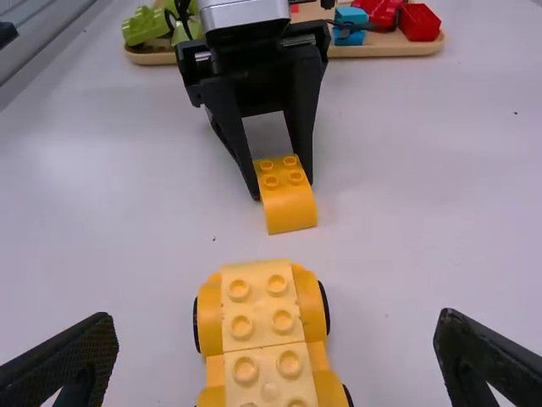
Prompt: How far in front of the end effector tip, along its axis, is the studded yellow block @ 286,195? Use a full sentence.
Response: Counting only the direction the gripper points, the studded yellow block @ 286,195 is ahead of the jaw tips by 11.8 cm.

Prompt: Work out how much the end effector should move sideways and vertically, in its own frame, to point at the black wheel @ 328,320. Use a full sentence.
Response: To center the black wheel @ 328,320 on the tool axis, the gripper moves 2.5 cm right and 4.1 cm down.

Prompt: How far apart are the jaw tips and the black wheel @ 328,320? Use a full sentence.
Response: The gap from the gripper tips to the black wheel @ 328,320 is around 6.7 cm.

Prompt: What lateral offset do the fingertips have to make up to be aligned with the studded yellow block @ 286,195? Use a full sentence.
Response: The sideways correction needed to align the end effector with the studded yellow block @ 286,195 is 0.8 cm right.

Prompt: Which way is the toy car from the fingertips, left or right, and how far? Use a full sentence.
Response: The left-right offset of the toy car with respect to the end effector is 0.4 cm left.

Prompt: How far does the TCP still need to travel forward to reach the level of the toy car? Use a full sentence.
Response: The toy car lies ahead of the gripper tips, along the gripper axis, by 2.7 cm.

